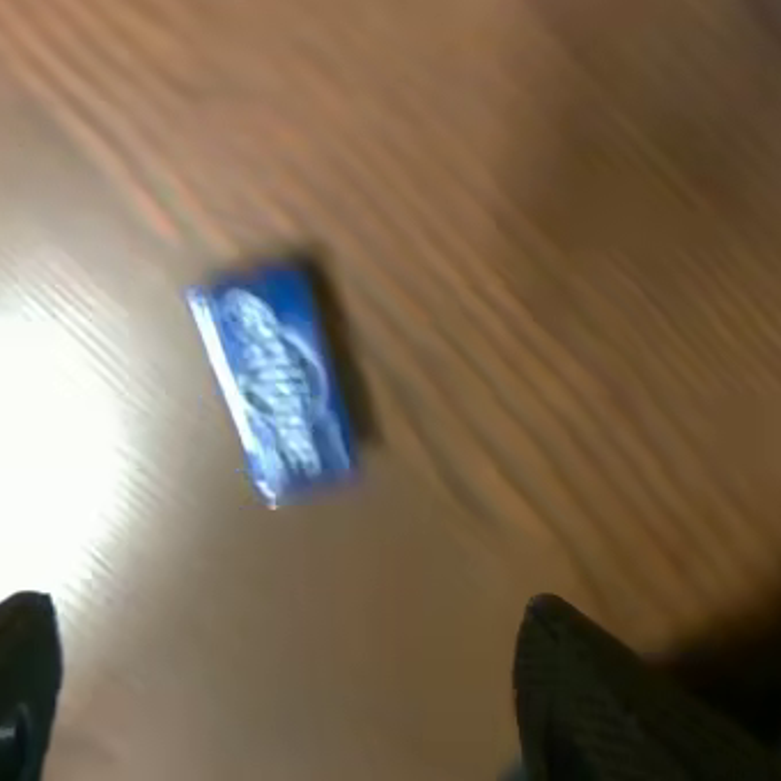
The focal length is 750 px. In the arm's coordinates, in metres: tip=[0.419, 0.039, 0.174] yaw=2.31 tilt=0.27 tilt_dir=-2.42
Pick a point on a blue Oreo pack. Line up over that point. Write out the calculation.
Blue Oreo pack: pixel (258, 320)
Going straight down, the gripper lands at: (275, 376)
Gap right in the image ≈ -0.007 m
Gap up in the image ≈ 0.020 m
Image right, in the arm's axes = (cos(yaw), sin(yaw)) = (cos(2.31), sin(2.31)) = (-0.674, 0.739)
Image up, in the arm's axes = (-sin(yaw), cos(yaw)) = (-0.739, -0.674)
Move = gap right · image right + gap up · image up = -0.007 · (-0.674, 0.739) + 0.020 · (-0.739, -0.674) = (-0.010, -0.019) m
New position = tip + move = (0.419, 0.039) + (-0.010, -0.019) = (0.409, 0.020) m
Distance to move = √((-0.010)² + (-0.019)²) = 0.021 m
Already lined up (within 0.02 m)? 0.021 ≥ 0.02, so no
